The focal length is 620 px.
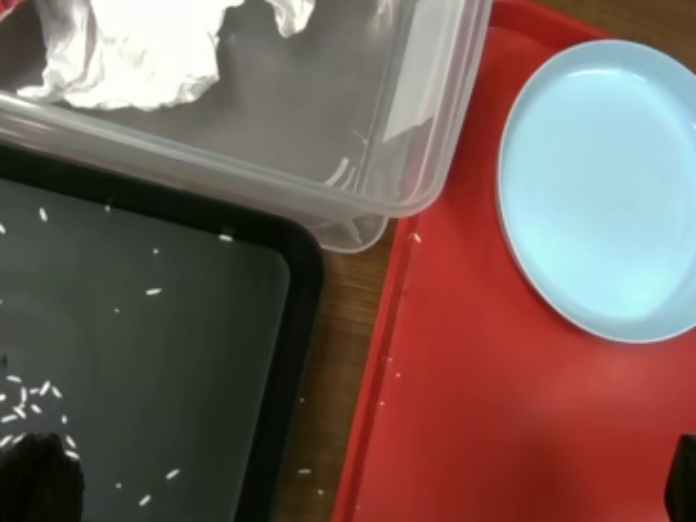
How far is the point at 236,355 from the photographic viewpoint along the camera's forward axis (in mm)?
316

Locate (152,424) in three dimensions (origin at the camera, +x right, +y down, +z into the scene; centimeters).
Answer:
(-9.4, 7.9, 30.3)

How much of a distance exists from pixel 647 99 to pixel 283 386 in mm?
292

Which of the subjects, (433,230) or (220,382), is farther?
(433,230)

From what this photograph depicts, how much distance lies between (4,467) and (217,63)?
250 millimetres

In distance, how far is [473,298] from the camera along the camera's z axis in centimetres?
35.2

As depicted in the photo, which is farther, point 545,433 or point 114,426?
point 545,433

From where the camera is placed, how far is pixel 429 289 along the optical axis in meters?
0.346

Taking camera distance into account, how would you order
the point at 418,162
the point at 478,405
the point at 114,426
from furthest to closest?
the point at 478,405 > the point at 114,426 > the point at 418,162

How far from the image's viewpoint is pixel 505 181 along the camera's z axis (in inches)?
14.19

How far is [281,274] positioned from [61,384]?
0.116m

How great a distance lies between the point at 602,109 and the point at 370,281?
189 mm

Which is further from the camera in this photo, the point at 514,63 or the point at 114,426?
the point at 514,63

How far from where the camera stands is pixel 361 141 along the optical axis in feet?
1.113

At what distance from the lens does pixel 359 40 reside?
13.59 inches

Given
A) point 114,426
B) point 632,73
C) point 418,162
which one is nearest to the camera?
point 418,162

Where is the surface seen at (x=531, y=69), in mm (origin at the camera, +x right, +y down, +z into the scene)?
(114, -119, 374)

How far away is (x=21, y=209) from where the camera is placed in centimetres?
29.6

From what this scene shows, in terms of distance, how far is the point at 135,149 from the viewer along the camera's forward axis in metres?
0.222

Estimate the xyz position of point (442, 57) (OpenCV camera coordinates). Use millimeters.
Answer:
(41, -88, 264)

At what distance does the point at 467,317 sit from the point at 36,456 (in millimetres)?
286

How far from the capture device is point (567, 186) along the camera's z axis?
372 mm

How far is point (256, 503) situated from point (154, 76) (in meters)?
0.212
